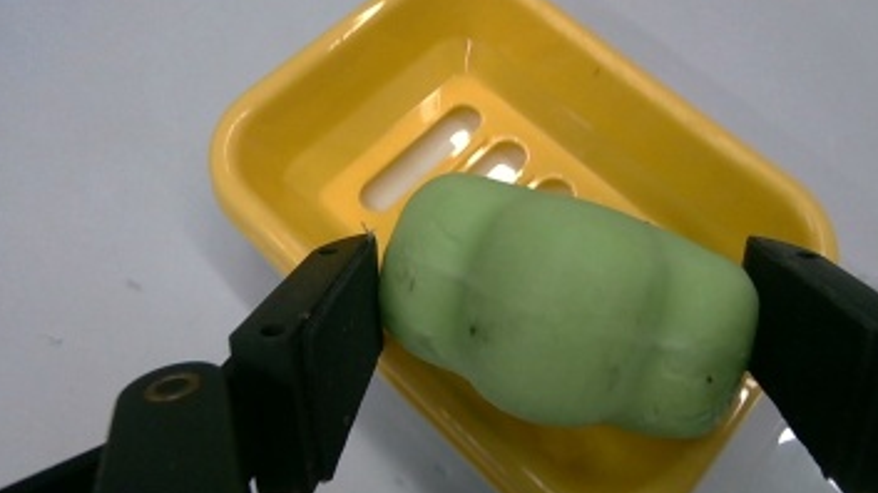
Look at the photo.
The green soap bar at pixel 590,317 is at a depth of 0.07 meters.
